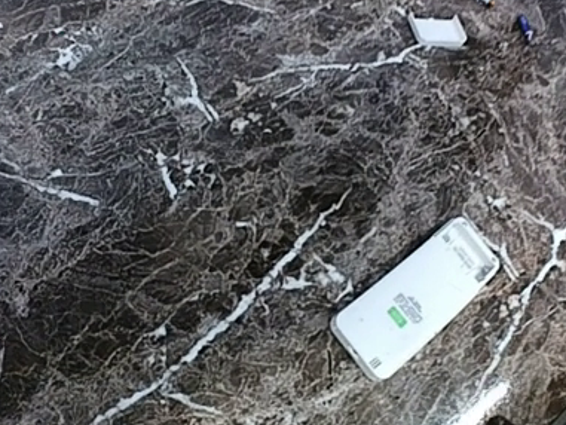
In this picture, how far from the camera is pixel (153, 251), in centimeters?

Around 33.9cm.

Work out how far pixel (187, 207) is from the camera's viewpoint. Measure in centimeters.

I'd estimate 35.7cm.

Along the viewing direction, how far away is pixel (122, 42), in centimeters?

40.5cm.

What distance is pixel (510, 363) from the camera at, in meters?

Approximately 0.350m.

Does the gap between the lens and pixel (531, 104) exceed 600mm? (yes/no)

No

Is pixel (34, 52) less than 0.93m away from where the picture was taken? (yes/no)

Yes

